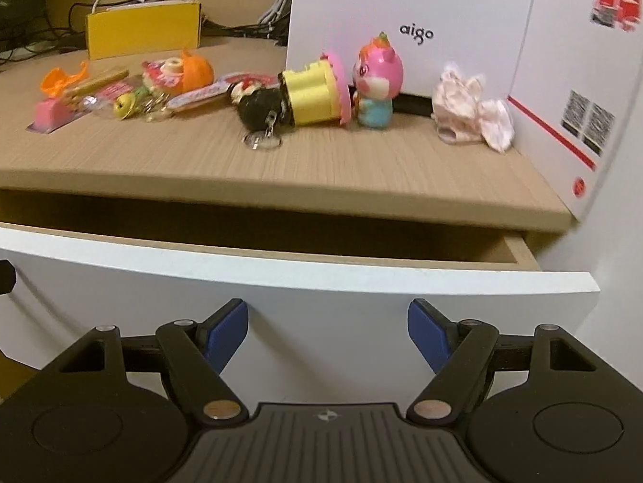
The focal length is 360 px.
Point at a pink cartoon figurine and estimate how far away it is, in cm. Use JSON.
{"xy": [377, 72], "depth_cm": 22.9}
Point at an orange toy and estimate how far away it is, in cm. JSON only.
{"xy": [196, 70], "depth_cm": 25.7}
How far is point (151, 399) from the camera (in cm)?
5.5
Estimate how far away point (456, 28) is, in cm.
24.4
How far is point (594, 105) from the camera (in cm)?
17.2
